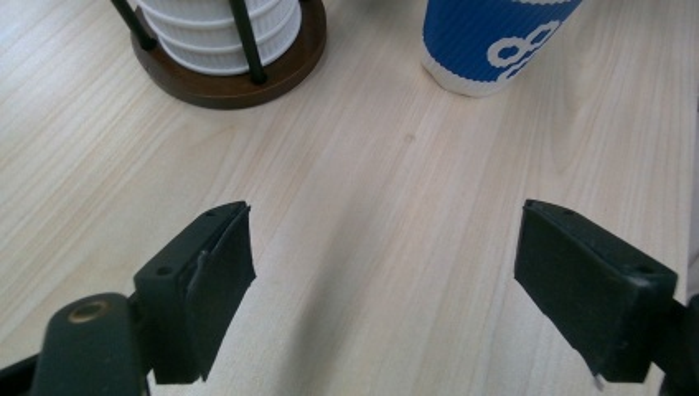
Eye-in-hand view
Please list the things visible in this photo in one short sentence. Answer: A blue-and-white ribbed cup, a round dark wooden holder containing white ribbed items, and two black gripper jaws are visible above a light wood-grain surface.
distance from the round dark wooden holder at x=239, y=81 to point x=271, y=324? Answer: 122 mm
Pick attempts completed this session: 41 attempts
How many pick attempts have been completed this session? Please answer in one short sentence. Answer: A total of 41 pick attempts have been completed this session.
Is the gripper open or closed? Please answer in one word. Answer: Open
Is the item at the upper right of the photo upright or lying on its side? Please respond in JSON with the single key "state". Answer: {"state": "upright"}
